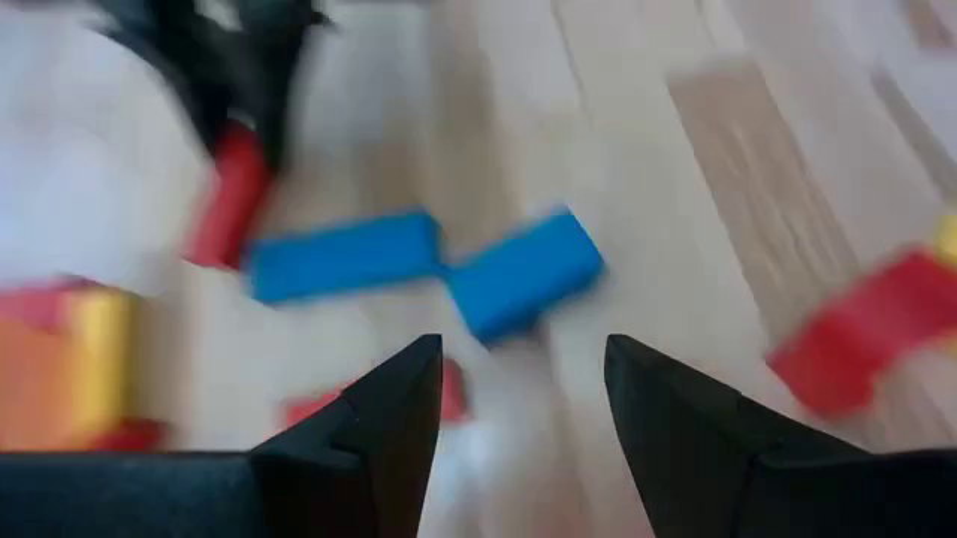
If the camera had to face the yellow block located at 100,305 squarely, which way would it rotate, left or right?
Left.
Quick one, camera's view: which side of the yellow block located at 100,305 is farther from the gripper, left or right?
Left.
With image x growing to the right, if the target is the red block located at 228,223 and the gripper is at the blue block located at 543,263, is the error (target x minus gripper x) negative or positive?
Negative.
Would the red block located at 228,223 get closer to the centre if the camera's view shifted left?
Yes.
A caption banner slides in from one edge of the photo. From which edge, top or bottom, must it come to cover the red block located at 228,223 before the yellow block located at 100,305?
Top.
